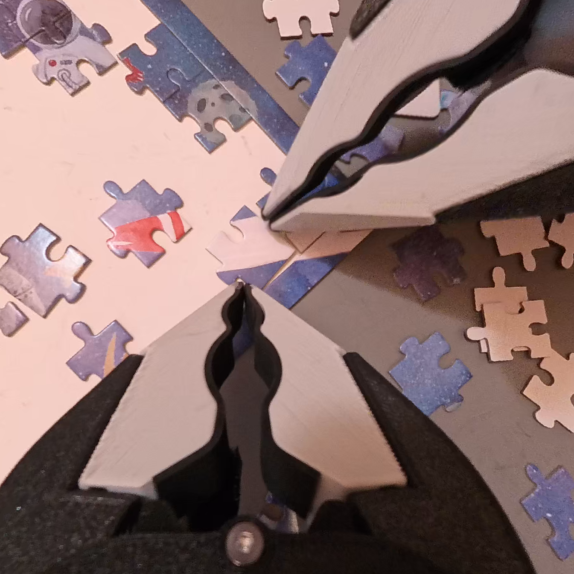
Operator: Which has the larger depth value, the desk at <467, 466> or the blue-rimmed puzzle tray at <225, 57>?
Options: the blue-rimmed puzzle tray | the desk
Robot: the blue-rimmed puzzle tray
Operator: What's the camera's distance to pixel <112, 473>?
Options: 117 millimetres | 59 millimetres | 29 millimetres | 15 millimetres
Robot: 59 millimetres
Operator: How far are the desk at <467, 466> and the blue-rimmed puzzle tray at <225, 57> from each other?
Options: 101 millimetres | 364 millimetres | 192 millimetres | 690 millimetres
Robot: 192 millimetres
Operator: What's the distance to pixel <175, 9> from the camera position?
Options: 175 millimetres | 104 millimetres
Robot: 175 millimetres
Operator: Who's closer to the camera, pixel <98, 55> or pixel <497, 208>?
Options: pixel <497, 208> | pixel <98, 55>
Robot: pixel <497, 208>
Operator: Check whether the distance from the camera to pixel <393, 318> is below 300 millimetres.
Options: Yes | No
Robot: Yes
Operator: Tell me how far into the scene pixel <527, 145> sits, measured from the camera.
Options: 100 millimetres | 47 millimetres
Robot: 100 millimetres
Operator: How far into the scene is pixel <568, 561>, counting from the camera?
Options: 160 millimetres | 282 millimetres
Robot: 160 millimetres
